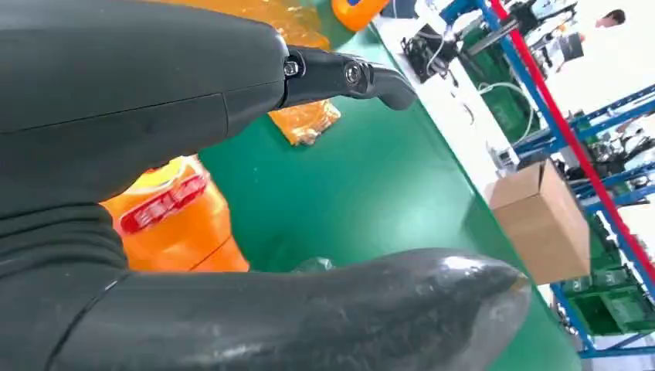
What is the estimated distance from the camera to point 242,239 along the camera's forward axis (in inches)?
11.72

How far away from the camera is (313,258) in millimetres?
344

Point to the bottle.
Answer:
(174, 224)
